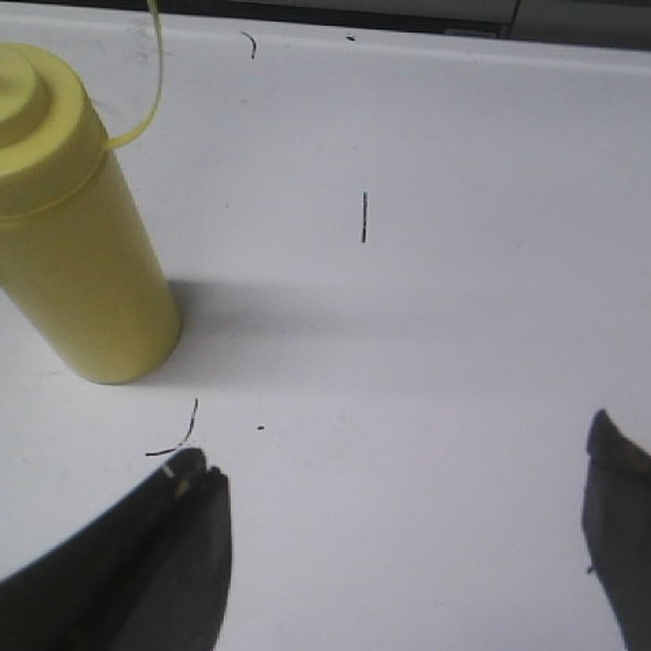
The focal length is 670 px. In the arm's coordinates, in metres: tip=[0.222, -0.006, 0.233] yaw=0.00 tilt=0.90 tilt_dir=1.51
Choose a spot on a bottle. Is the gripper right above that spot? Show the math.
Bottle: pixel (50, 224)
Spot straight below the gripper: (374, 626)
Gap right in the image ~ -0.113 m
Gap up in the image ~ 0.110 m
Image right, in the arm's axes = (cos(yaw), sin(yaw)) = (cos(0.00), sin(0.00)) = (1.000, 0.000)
Image up, in the arm's axes = (-sin(yaw), cos(yaw)) = (0.000, 1.000)
Move = gap right * image right + gap up * image up = -0.113 * (1.000, 0.000) + 0.110 * (0.000, 1.000) = (-0.113, 0.110) m
Goal = tip + move = (0.222, -0.006) + (-0.113, 0.110) = (0.109, 0.104) m
Distance to move = sqrt((-0.113)**2 + 0.110**2) = 0.158 m
Lined up (within 0.02 m)? 0.158 >= 0.02, so no
